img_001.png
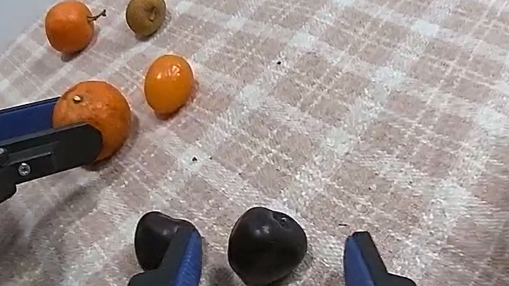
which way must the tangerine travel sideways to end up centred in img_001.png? Right.
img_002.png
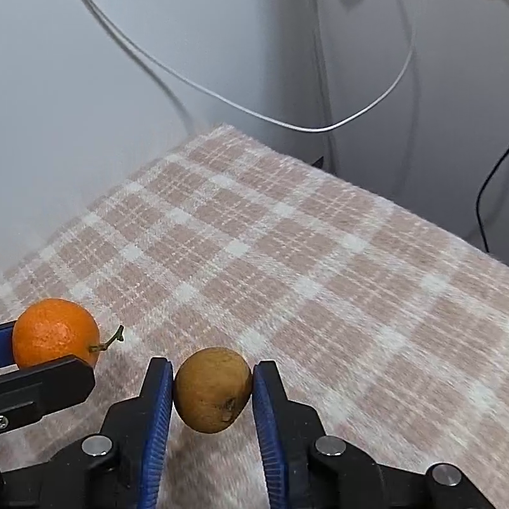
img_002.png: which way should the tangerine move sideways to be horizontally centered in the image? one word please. Right.
